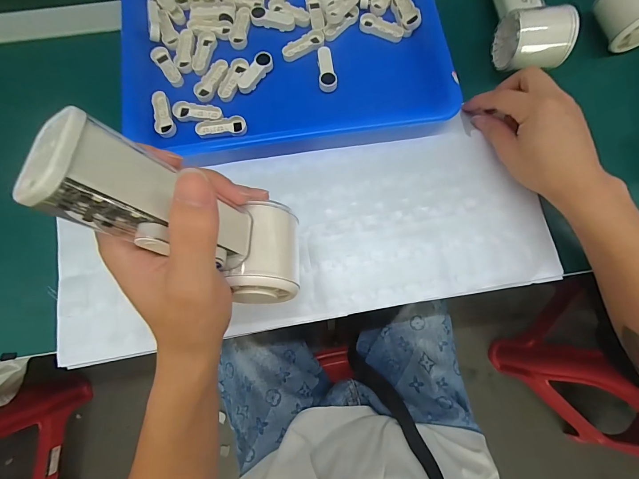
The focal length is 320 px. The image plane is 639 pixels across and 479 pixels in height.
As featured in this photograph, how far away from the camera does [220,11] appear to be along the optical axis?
1.156 feet

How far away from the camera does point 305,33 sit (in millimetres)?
359

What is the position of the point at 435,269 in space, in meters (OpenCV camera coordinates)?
(0.113, 0.029, 0.311)

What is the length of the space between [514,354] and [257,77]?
38.22 inches

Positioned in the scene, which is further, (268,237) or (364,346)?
(364,346)

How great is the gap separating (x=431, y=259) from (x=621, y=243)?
147 mm

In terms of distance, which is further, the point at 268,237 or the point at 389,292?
the point at 389,292

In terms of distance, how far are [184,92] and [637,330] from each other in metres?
0.478

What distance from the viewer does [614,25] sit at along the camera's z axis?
347mm

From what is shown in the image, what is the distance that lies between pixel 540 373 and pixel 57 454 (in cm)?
129.0

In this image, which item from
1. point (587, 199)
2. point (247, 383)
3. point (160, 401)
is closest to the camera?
point (160, 401)

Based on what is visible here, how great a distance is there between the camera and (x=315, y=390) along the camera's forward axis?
1.550 feet

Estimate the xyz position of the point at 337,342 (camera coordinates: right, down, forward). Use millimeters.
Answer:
(46, 259, 803)

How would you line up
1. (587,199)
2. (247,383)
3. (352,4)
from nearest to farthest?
1. (587,199)
2. (352,4)
3. (247,383)

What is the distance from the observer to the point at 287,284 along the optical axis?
20.3 centimetres

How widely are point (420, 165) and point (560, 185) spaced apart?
0.120 metres

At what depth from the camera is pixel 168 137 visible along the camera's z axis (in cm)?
33.4

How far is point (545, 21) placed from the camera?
31.6 cm

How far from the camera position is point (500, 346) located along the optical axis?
0.944 metres

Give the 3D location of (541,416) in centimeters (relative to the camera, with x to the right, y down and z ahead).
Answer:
(67.4, 53.9, 97.7)

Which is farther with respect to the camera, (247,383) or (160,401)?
(247,383)

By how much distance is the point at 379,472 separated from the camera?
1.203ft

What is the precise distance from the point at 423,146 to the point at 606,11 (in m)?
0.254
